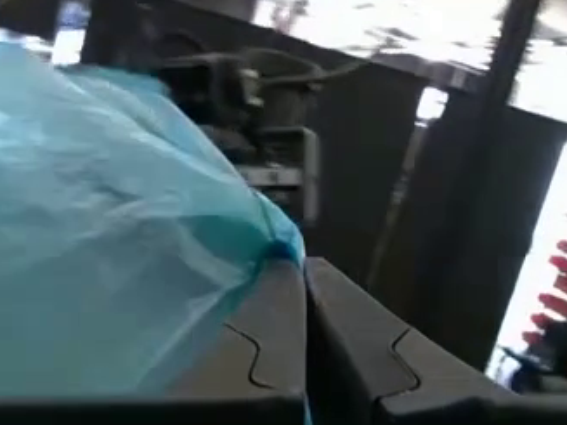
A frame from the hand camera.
Find the distance between pixel (378,372) and the camera. [centimetres] Don't use digits.
six centimetres
How far does pixel (387,196) sit from pixel (264,236) in centimetres? Don't use digits.
two hundred seventy-two centimetres
I'd like the distance from the camera to pixel (368,342). [centimetres] Don't use digits.
seven centimetres
Checking: how far is pixel (42,16) from my camera right now in centimetres? Don't use digits.
four hundred forty-nine centimetres
From where this photo was taken, how far away is pixel (441,248) in centimetres? Don't use digits.
seventy centimetres
Give me the depth of pixel (387,196). [centimetres] Don't use digits.
two hundred seventy-eight centimetres
Is distance camera to pixel (217,262) smaller than 20 centimetres? Reply YES or NO.
YES
